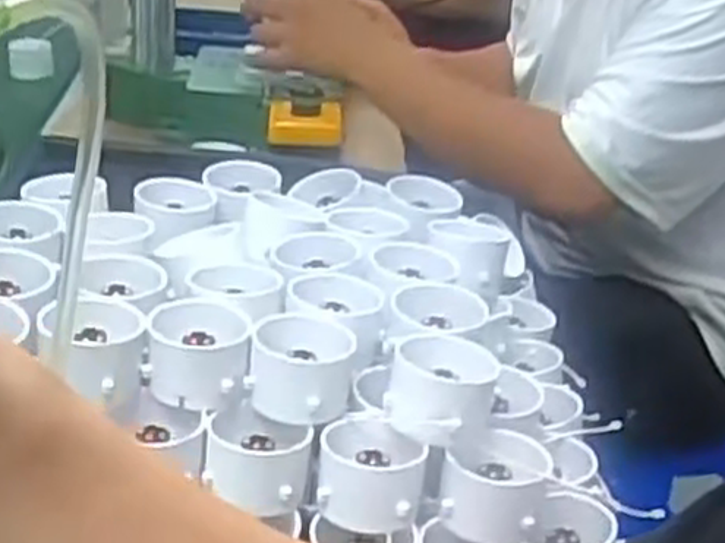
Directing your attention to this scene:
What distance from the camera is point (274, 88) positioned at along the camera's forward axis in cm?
108.8

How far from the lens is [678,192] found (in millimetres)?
1009

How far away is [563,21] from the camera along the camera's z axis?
114.4cm

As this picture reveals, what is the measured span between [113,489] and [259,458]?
221mm

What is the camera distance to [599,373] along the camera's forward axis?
108.3 centimetres

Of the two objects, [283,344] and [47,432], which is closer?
[47,432]

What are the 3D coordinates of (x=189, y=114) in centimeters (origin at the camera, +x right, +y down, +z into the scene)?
(-17.0, -15.3, 106.1)

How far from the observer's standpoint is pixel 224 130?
3.567 feet

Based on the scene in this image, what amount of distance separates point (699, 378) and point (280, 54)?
54.9 centimetres

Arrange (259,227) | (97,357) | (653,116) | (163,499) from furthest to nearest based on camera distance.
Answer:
1. (653,116)
2. (259,227)
3. (97,357)
4. (163,499)

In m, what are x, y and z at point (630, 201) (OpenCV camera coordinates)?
(0.242, -0.062, 0.997)

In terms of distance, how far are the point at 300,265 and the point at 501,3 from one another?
1294 mm

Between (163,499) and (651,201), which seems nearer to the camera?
(163,499)

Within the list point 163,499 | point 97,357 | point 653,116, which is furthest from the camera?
point 653,116

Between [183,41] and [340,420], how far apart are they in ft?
2.688

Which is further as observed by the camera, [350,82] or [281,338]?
[350,82]

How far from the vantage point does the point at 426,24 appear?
1672 mm

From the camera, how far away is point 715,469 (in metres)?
1.254

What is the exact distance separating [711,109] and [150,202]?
1.842 ft

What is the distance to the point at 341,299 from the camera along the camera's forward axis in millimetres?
562

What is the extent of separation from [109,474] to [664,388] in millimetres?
949

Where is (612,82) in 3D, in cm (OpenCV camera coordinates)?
(22.0, -16.6, 98.3)

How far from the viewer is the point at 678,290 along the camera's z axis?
1109 millimetres
